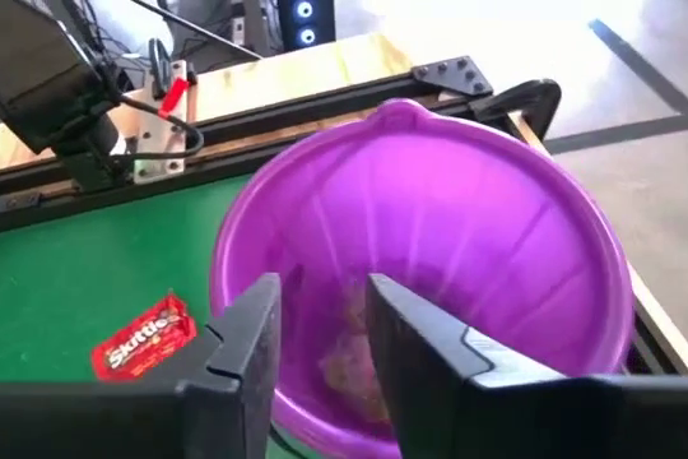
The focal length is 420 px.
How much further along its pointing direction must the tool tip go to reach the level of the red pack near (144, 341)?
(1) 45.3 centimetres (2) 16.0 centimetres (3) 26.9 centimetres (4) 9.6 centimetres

(2) 16.0 centimetres

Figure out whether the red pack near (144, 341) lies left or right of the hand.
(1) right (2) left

(2) left

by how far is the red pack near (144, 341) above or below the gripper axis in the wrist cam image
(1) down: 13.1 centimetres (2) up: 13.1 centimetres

(1) down: 13.1 centimetres

